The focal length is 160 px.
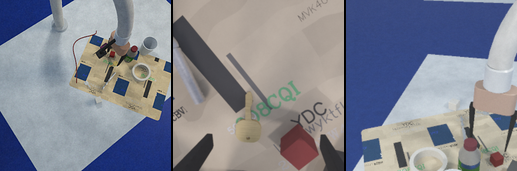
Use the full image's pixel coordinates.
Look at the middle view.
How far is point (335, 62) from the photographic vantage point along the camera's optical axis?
0.137 m

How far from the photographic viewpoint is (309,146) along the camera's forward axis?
0.136 m

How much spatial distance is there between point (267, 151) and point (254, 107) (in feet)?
0.168

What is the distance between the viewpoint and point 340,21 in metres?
0.128

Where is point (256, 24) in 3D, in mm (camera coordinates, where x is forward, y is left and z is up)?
(140, 1, 52)

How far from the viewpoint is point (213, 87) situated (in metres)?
0.161

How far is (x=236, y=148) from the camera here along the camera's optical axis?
0.575ft

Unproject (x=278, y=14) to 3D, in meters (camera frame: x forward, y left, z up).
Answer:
(0.135, -0.017, 0.060)

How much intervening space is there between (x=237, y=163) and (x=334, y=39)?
0.526 ft

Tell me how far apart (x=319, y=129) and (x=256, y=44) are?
0.103m

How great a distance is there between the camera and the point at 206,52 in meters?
0.153

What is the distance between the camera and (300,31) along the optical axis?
0.136 m

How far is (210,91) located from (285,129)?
8.2cm

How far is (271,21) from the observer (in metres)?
0.137
